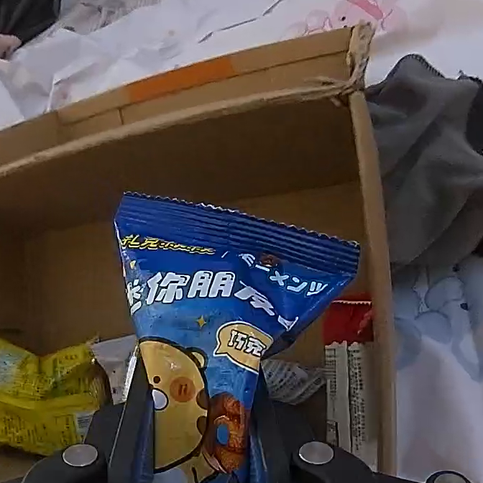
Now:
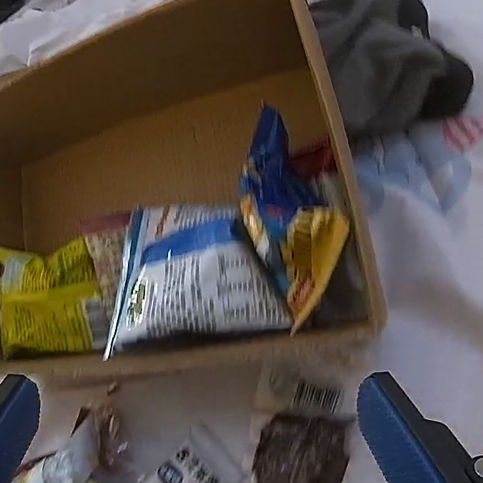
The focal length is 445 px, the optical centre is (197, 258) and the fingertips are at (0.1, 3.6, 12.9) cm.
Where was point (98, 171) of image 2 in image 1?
[109, 265]
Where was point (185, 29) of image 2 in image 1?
[229, 132]
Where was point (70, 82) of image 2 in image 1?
[89, 169]
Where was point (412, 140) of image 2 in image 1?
[461, 276]
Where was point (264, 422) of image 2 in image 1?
out of view
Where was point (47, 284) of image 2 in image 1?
[38, 393]
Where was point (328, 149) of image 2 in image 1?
[369, 310]
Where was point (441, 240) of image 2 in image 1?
[472, 414]
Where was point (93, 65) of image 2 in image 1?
[118, 157]
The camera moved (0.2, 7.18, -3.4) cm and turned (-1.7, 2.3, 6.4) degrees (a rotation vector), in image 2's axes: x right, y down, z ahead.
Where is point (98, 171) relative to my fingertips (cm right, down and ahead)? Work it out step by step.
In image 1: (109, 265)
Lens distortion: small
Without the rotation = (109, 265) rotated by (1.7, -2.3, -6.4) degrees = (91, 263)
Shift in y = 263 − 171 = 92 px
Pixels from centre = 263 − 258 = 5 px
Depth = (focal length × move down − pixels from centre × move ahead) ÷ shift = (445 × 7.18 − 5 × (-3.4)) ÷ 92 = (3195.1 − (-17)) ÷ 92 = 3212.1 ÷ 92 = 34.9 cm
Right of the camera ≈ -8.1 cm
Down from the camera ≈ -7.1 cm
Offset = (right, down, depth) − fingertips = (-8.1, -7.1, 34.9) − (0.1, 3.6, 12.9) = (-8.2, -10.7, 22.0) cm
Between the fingers? no
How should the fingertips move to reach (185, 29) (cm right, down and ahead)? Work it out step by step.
In image 1: (229, 132)
Lens distortion: too large to triangulate
Depth by eye ≈ 22.9 cm
Right of the camera ≈ -0.7 cm
Down from the camera ≈ -13.1 cm
Offset = (right, down, depth) − fingertips = (-0.7, -13.1, 22.9) − (0.1, 3.6, 12.9) = (-0.8, -16.7, 10.0) cm
Between the fingers? no
